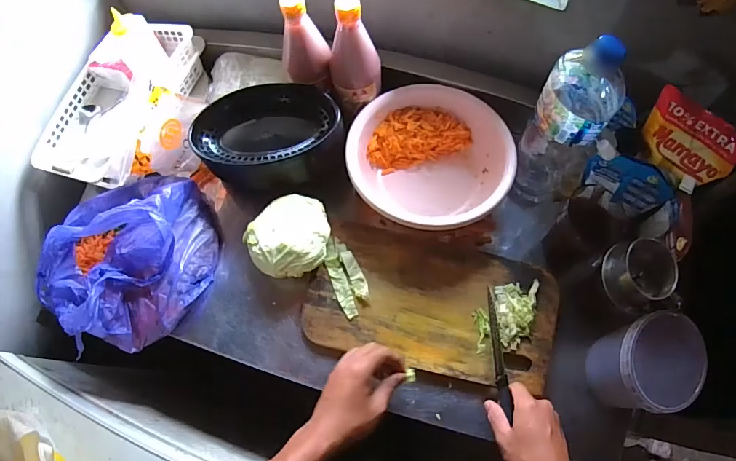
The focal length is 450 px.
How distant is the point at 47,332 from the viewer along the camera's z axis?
71.8 cm

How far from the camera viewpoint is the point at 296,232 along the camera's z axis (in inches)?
22.87

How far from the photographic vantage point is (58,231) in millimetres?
542

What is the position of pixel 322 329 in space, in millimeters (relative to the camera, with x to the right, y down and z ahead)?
(-62, 133, 593)

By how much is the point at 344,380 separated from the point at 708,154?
0.555 meters

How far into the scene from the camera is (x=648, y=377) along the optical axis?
41.5 cm

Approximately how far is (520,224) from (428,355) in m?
0.375

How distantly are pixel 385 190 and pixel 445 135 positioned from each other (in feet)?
0.410

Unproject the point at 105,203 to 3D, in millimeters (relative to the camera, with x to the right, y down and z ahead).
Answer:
(-397, -58, 598)

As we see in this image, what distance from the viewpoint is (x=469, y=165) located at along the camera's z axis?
0.675 metres

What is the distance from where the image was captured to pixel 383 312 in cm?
59.5

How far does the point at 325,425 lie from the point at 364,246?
0.264m

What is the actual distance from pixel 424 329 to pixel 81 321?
1.525 ft

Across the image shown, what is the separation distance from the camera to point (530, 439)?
0.439 meters

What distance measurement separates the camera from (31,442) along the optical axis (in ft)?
1.328

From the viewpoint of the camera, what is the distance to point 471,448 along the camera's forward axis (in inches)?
33.02

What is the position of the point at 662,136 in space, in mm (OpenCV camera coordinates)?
(376, -141, 482)
